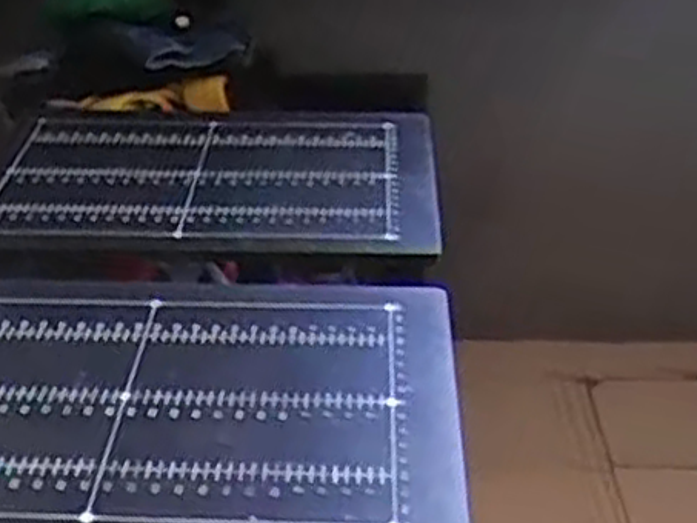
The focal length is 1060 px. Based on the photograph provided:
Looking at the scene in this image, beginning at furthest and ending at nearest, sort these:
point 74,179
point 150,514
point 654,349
1. point 654,349
2. point 74,179
3. point 150,514

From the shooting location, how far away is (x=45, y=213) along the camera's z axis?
136.8cm

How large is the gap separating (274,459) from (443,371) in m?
0.209

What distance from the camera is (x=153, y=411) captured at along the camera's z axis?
1.006 metres

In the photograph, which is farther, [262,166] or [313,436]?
[262,166]

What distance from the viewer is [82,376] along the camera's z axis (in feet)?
3.419

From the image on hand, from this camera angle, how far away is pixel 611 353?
8.914 feet

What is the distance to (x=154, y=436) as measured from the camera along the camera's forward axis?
97.4 centimetres

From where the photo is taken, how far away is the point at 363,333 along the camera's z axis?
3.666 ft

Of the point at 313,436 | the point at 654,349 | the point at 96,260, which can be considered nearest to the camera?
the point at 313,436

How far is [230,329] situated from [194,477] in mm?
238

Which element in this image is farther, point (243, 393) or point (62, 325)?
point (62, 325)

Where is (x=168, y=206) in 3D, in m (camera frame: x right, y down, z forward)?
(-0.237, -0.072, 1.385)

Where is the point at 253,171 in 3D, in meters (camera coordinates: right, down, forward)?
(-0.134, -0.126, 1.478)

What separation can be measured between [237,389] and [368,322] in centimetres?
18.8

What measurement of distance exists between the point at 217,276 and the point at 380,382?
28.8cm

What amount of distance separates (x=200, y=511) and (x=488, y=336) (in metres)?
2.018

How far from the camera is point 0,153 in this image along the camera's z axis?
167.8 centimetres

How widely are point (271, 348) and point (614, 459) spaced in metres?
1.465

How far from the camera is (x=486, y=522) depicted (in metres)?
2.050

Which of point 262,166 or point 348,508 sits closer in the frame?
point 348,508

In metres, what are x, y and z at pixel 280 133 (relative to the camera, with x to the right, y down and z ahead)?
(-0.101, -0.191, 1.572)

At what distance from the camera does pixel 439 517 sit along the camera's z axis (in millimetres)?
888
